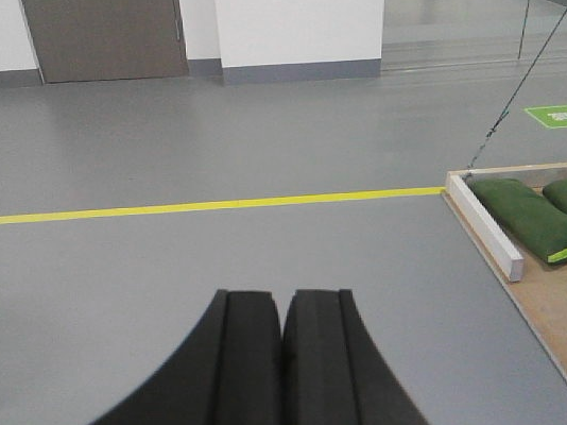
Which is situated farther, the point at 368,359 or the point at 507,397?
the point at 507,397

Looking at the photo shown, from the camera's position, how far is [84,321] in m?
1.436

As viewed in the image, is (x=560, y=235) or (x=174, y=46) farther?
(x=174, y=46)

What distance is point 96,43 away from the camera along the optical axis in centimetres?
320.5

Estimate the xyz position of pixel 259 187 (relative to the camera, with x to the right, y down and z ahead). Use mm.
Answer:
(-92, -97, 2018)

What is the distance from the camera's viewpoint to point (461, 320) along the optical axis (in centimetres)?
135.8

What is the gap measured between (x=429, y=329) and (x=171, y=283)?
0.733 metres

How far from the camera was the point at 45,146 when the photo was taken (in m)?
2.476

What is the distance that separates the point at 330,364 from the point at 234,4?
3.060m

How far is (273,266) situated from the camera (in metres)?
1.592

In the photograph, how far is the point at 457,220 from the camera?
1755 mm

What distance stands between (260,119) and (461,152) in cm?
98.6

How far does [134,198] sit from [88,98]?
1343 mm

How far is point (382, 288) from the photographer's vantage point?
148.2 cm

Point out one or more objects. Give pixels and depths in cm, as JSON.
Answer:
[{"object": "brown door", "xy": [98, 19], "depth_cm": 313.4}, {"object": "white pillar", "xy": [298, 9], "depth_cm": 293.0}]

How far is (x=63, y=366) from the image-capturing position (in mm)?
1302

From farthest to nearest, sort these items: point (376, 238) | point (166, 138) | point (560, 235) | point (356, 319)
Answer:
1. point (166, 138)
2. point (376, 238)
3. point (560, 235)
4. point (356, 319)

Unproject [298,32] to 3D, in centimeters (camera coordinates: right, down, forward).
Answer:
(8.9, -103.9, 299.5)
